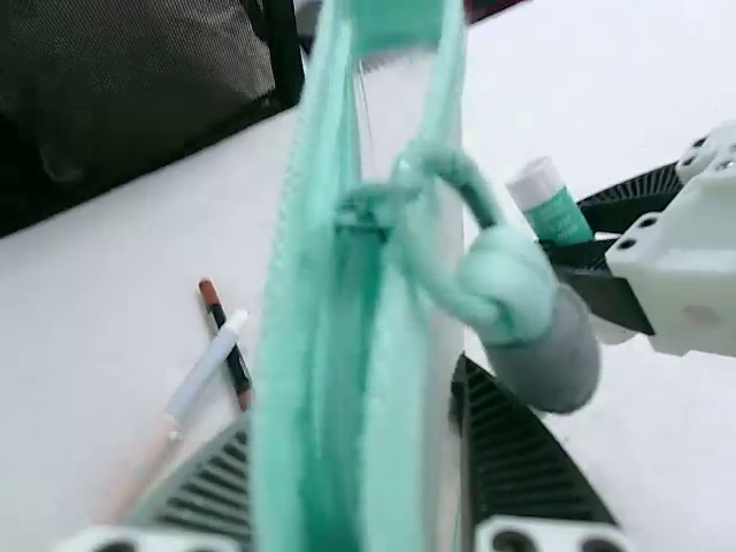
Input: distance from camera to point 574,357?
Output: roughly 0.101 m
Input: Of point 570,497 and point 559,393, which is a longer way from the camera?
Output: point 559,393
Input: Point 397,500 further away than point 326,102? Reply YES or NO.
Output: NO
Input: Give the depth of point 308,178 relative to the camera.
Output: roughly 0.097 m
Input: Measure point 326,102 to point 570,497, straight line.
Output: roughly 0.084 m
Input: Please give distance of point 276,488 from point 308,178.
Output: roughly 0.053 m
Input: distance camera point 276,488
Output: roughly 0.080 m
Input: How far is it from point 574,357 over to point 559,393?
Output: roughly 0.009 m
